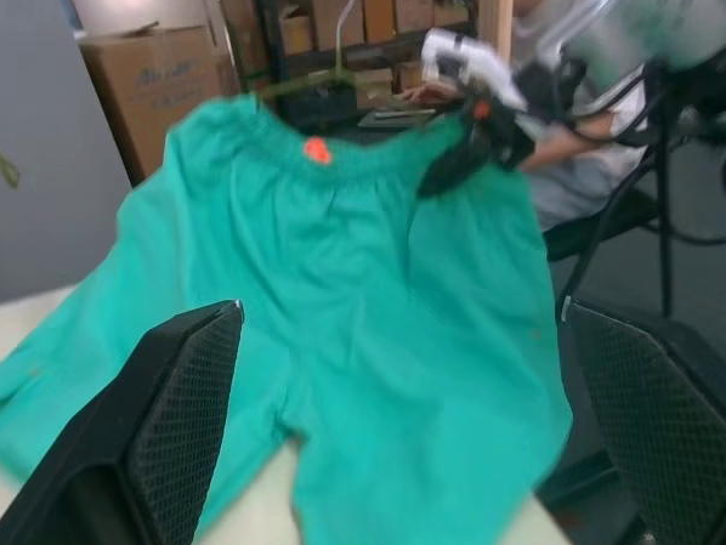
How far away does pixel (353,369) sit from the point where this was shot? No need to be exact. around 0.33 m
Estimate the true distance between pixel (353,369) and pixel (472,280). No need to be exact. around 0.11 m
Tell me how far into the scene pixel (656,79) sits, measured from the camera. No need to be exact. around 0.31 m
